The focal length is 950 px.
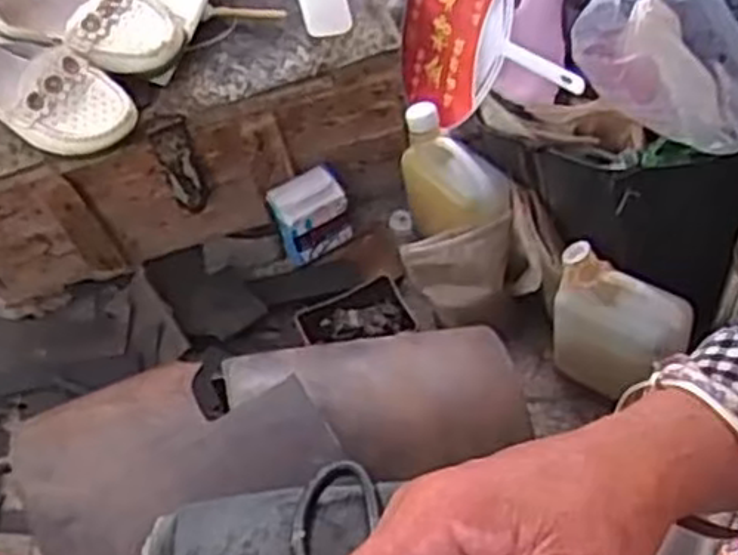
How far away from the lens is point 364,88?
0.90m

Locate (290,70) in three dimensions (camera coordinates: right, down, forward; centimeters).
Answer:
(-7.3, -19.3, 87.9)

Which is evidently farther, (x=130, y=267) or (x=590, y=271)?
(x=130, y=267)

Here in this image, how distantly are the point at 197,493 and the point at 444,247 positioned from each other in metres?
0.32

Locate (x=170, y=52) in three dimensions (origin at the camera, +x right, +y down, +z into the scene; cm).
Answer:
(-18.0, -20.4, 85.3)

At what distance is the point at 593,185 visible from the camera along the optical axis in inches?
30.95

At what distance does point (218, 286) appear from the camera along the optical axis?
3.316ft

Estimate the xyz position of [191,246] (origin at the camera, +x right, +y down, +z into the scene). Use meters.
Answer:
(-0.194, -0.034, 1.036)

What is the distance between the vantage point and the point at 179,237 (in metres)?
1.02

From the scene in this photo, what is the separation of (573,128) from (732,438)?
52.0 cm

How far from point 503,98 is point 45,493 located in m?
0.50

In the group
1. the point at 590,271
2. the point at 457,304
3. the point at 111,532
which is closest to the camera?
the point at 111,532

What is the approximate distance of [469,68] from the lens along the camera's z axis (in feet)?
2.82

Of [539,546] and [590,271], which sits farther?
[590,271]

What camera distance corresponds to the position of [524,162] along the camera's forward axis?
846 millimetres

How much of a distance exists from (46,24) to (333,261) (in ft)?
1.22

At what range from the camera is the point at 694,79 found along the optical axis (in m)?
0.73

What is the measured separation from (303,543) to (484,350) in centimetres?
33.6

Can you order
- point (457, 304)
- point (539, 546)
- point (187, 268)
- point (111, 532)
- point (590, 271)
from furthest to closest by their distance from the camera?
point (187, 268)
point (457, 304)
point (590, 271)
point (111, 532)
point (539, 546)

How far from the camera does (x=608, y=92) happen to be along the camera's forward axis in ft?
2.56

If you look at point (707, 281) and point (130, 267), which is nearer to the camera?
point (707, 281)

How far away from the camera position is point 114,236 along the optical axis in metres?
0.98

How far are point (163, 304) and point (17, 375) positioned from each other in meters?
0.17
